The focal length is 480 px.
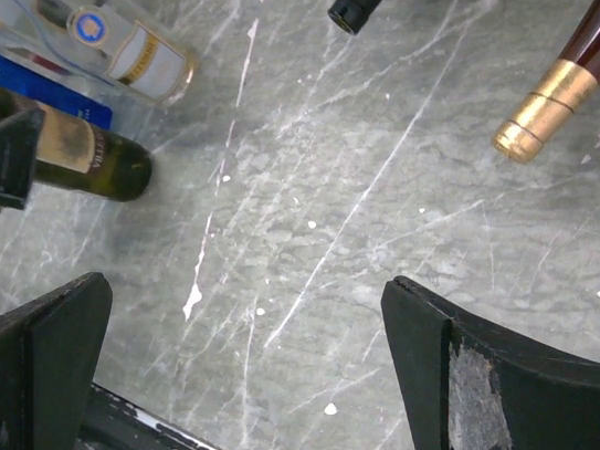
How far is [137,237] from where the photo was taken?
1.755 feet

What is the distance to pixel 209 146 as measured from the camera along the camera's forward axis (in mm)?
510

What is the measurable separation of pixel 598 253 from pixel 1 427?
36.4 centimetres

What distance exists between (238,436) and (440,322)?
38.4cm

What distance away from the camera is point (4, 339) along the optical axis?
8.7 centimetres

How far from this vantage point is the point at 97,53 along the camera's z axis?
17.04 inches

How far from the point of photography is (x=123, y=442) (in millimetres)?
491

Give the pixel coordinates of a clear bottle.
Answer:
[119, 41]

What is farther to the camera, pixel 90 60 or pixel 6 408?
pixel 90 60

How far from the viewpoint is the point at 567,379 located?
0.068 meters

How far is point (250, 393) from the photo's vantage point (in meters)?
0.438

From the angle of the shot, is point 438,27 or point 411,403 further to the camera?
point 438,27

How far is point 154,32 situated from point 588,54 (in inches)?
14.85

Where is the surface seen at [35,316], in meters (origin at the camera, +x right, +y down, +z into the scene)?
(-0.058, 0.020, 0.100)

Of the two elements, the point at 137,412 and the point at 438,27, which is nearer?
the point at 438,27

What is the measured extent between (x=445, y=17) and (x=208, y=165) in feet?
0.870

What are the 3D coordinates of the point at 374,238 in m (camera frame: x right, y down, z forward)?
(0.062, 0.011, 0.412)

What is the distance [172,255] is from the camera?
507 millimetres
